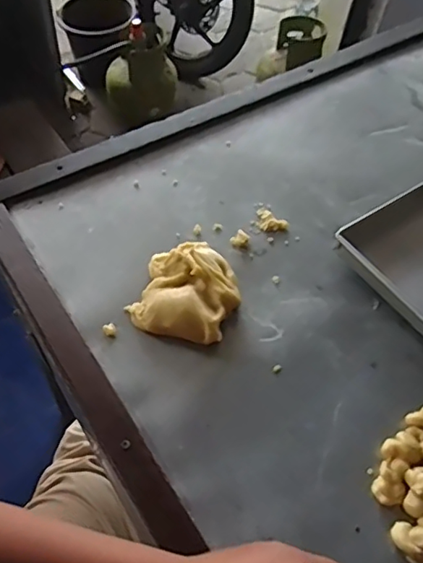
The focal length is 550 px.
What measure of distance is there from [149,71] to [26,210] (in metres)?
1.32

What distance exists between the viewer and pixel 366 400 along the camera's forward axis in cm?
57.7

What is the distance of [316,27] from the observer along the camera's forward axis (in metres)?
1.96

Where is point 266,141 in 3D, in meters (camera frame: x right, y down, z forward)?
(0.075, -0.194, 0.801)

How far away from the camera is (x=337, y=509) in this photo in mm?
510

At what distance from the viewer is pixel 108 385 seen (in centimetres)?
55.4

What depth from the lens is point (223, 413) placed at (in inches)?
21.93

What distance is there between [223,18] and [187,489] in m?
1.99

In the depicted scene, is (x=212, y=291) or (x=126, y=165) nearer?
(x=212, y=291)

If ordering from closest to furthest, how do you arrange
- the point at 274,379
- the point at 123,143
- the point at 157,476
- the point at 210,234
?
1. the point at 157,476
2. the point at 274,379
3. the point at 210,234
4. the point at 123,143

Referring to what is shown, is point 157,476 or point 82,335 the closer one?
point 157,476

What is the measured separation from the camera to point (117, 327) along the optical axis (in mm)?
609

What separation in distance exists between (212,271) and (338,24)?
1.54 metres

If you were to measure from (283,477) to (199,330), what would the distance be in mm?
175

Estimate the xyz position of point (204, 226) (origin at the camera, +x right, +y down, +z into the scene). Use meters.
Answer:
(-0.011, -0.069, 0.712)

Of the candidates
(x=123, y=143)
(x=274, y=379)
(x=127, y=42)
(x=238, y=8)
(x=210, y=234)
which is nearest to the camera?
(x=274, y=379)

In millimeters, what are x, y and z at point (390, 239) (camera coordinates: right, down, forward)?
(223, -51, 718)

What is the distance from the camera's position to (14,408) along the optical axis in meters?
1.32

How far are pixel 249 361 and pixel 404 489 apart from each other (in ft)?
0.64

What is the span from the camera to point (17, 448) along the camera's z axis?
1.25 metres

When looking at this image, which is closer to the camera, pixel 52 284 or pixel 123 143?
pixel 52 284

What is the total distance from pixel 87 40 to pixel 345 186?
1.60 m

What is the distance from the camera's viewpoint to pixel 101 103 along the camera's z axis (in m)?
2.01
